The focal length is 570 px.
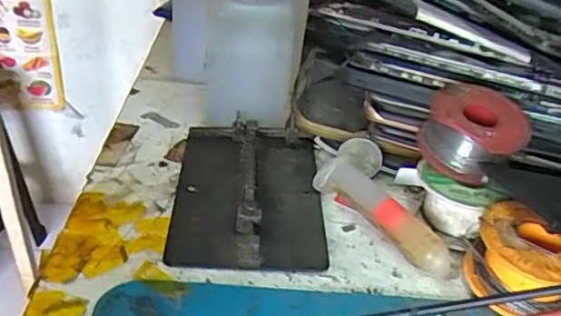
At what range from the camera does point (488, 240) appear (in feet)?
0.85

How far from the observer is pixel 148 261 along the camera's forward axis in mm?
269

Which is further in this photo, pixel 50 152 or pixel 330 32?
pixel 50 152

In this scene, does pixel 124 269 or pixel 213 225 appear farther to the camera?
pixel 213 225

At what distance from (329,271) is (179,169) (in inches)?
4.46

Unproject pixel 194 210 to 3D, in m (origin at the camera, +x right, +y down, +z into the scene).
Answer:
(-0.046, 0.028, 0.309)

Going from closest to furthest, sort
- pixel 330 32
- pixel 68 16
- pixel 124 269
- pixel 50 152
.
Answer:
1. pixel 124 269
2. pixel 330 32
3. pixel 68 16
4. pixel 50 152

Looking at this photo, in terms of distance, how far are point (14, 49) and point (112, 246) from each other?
1.39 metres

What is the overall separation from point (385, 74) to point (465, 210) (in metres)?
0.11

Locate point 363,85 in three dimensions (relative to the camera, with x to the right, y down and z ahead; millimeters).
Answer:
(52, -45, 356)

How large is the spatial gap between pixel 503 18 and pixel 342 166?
5.21 inches

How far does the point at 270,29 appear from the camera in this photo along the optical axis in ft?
1.11

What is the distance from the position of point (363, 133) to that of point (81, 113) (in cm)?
135.8

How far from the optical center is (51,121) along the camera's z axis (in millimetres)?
1592

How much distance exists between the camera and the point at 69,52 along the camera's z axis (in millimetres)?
1495

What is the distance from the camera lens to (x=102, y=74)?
1517 mm

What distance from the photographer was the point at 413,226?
0.29 metres

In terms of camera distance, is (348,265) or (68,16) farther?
(68,16)

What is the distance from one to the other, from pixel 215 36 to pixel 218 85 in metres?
0.05

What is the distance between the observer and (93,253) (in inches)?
10.67

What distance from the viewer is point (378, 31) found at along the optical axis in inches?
16.09

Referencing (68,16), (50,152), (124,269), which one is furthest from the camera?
(50,152)

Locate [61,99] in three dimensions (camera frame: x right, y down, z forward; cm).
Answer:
(-59.7, -15.9, 156.3)
